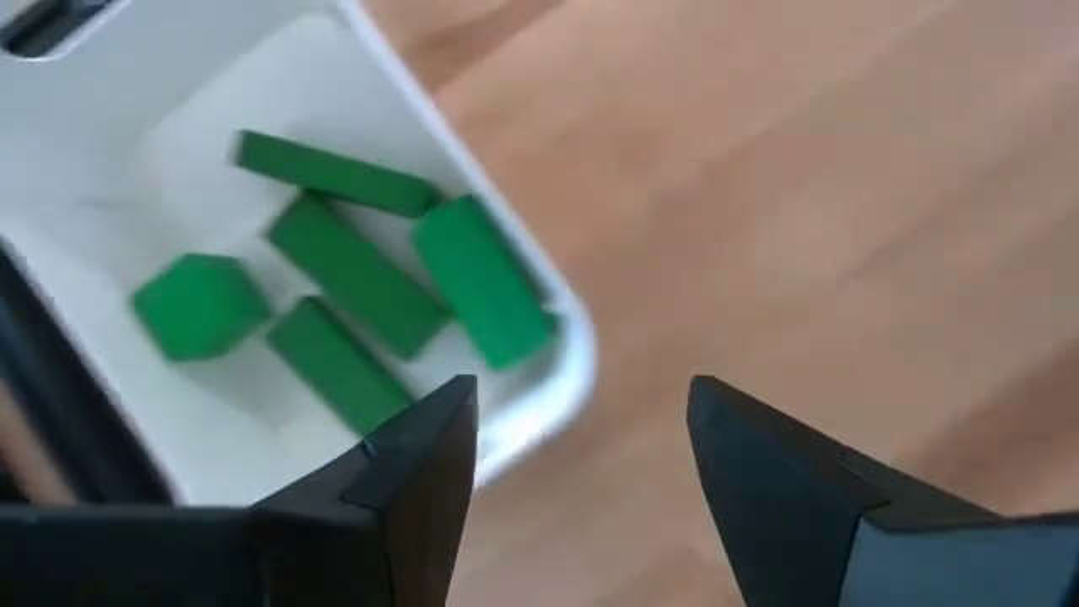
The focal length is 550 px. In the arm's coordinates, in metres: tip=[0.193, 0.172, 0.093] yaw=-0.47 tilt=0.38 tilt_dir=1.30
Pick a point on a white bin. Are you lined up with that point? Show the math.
White bin: at (125, 191)
Where the gripper would land: (592, 385)
Error right in the picture: about -0.191 m
Error up in the picture: about 0.070 m
Picture right, in the arm's axes = (cos(yaw), sin(yaw)) = (cos(-0.47), sin(-0.47)) = (0.892, -0.453)
Picture up, in the arm's axes = (-sin(yaw), cos(yaw)) = (0.453, 0.892)
Move = error right * picture right + error up * picture up = -0.191 * (0.892, -0.453) + 0.070 * (0.453, 0.892) = (-0.139, 0.149) m
Goal = tip + move = (0.193, 0.172) + (-0.139, 0.149) = (0.054, 0.321) m
Distance to move = sqrt((-0.139)^2 + 0.149^2) = 0.204 m
Lined up (within 0.02 m)? 0.204 >= 0.02, so no
